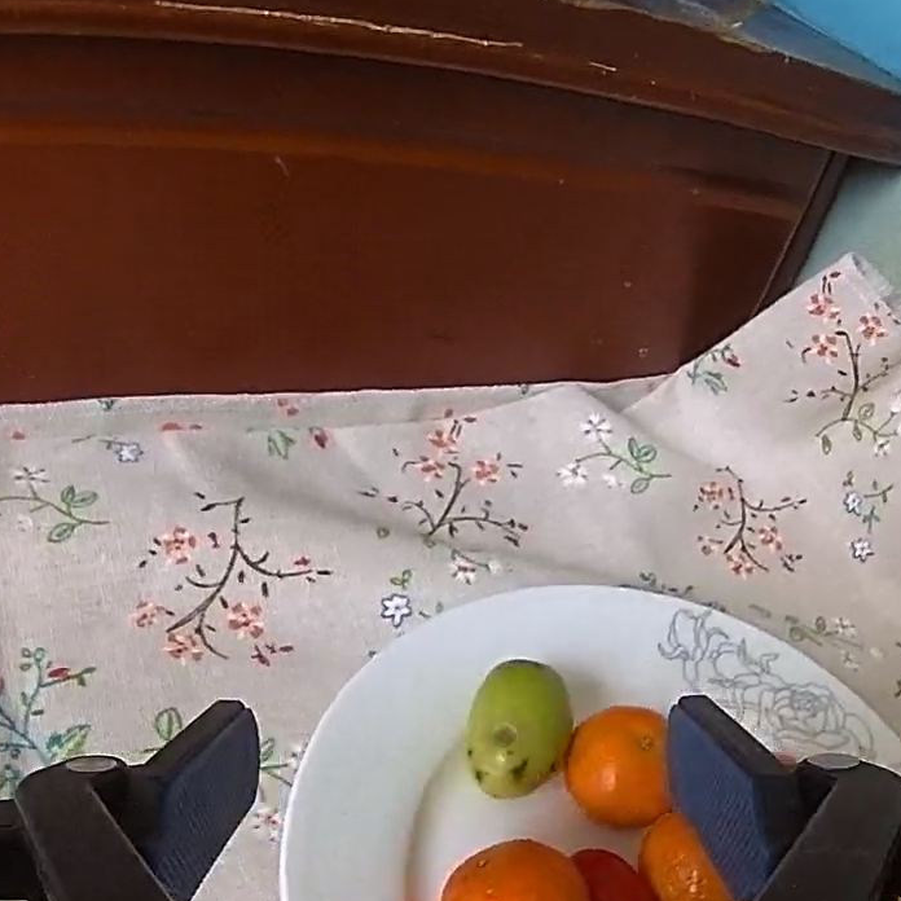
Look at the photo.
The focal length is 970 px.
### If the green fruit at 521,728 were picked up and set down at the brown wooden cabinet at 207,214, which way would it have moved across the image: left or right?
Left

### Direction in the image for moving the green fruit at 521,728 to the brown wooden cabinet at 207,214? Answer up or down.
Up

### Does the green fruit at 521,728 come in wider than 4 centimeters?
No

